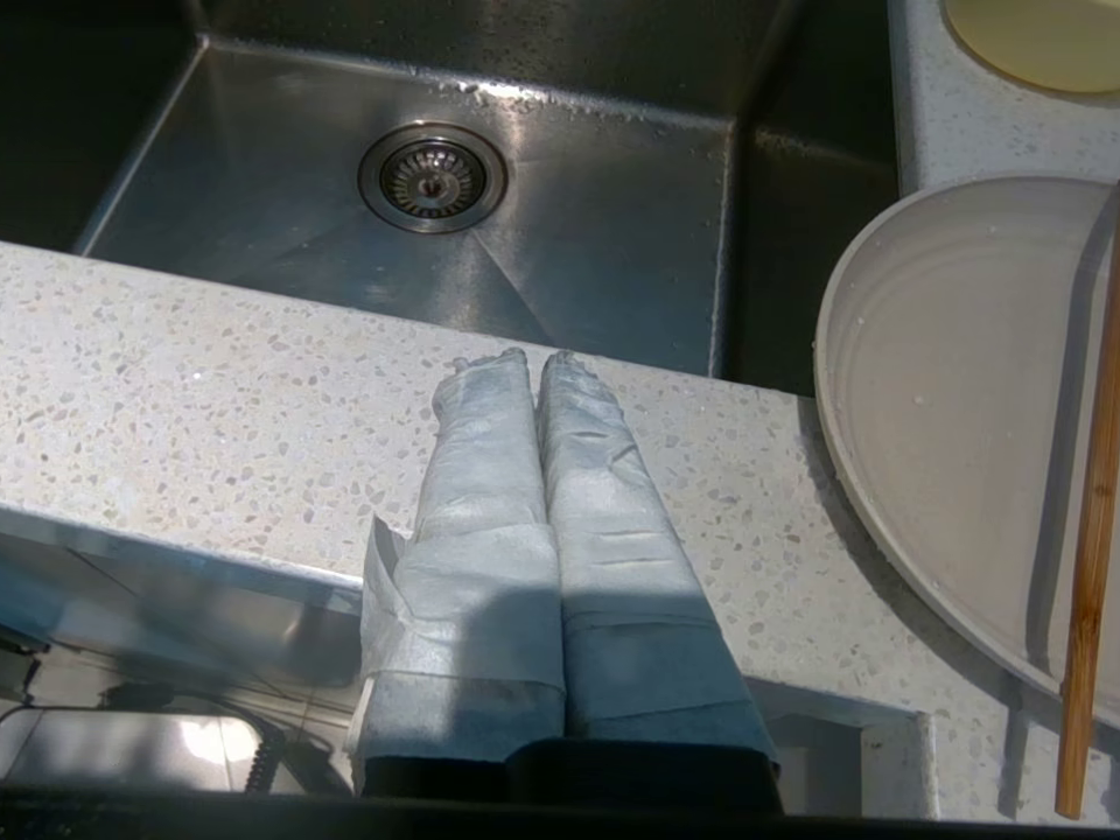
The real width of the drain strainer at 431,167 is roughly 11.3 cm.
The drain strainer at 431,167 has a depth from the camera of 59.0 cm.
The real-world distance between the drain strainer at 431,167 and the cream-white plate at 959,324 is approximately 41.6 cm.
